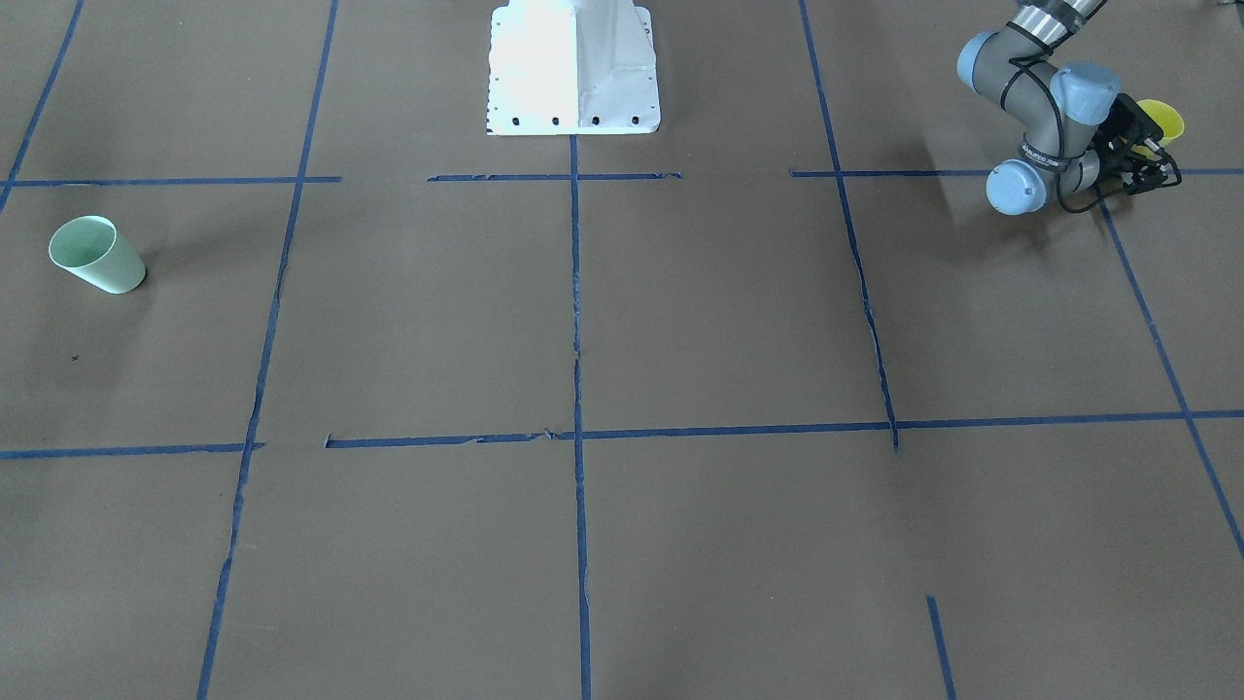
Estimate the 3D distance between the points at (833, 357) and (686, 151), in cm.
38.5
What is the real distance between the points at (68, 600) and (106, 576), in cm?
4.0
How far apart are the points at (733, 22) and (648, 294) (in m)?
0.55
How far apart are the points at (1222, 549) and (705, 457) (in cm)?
62.9
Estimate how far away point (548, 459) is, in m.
0.82
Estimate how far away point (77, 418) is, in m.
0.82
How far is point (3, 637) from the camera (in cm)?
71.8
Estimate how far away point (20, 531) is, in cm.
75.7
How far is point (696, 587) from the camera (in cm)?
76.8
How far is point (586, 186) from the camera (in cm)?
98.8
